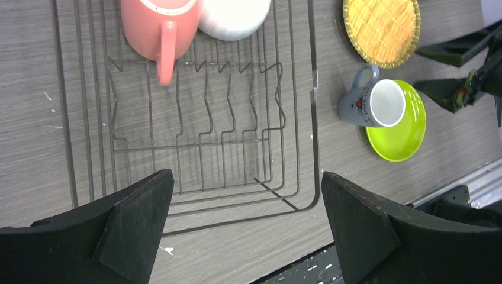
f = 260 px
Does the glossy pink ceramic mug come after or before the image centre in a right-to-left scan?

after

If you faced the camera, which of your ears, left or right, would be farther from the glossy pink ceramic mug?

left

